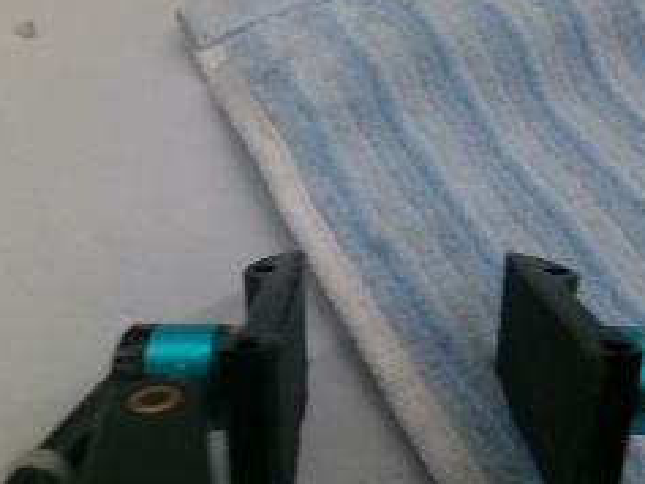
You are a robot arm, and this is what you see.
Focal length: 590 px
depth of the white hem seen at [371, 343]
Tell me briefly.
Along the camera's viewing axis, the white hem seen at [371, 343] is 4.4 inches out.
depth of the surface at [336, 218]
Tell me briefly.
Along the camera's viewing axis, the surface at [336, 218] is 5.0 inches out.
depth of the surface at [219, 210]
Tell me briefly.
Along the camera's viewing axis, the surface at [219, 210] is 5.1 inches out.
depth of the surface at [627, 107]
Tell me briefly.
Along the camera's viewing axis, the surface at [627, 107] is 5.9 inches out.
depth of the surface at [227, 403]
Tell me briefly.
Along the camera's viewing axis, the surface at [227, 403] is 2.8 inches out.
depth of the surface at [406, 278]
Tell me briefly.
Along the camera's viewing axis, the surface at [406, 278] is 4.7 inches out.
